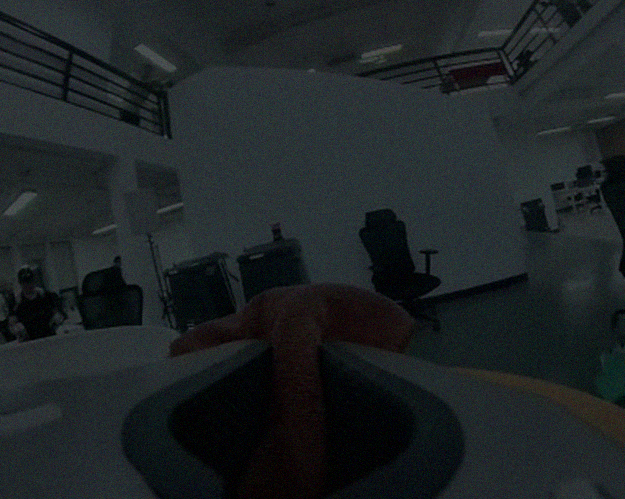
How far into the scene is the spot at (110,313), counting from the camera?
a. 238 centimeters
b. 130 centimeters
b
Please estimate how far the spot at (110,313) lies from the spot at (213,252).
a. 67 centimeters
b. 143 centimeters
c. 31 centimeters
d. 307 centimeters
b
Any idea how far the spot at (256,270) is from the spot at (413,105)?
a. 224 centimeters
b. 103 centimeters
a
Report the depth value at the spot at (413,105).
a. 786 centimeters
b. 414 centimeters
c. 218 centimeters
c
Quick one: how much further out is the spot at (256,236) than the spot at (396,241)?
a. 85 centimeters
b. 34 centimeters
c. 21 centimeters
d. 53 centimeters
b
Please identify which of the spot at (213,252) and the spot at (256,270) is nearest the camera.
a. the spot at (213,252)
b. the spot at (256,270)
b
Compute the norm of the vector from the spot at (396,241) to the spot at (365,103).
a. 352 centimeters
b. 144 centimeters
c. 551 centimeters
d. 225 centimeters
b
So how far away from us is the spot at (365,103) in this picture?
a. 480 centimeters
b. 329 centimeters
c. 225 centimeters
c
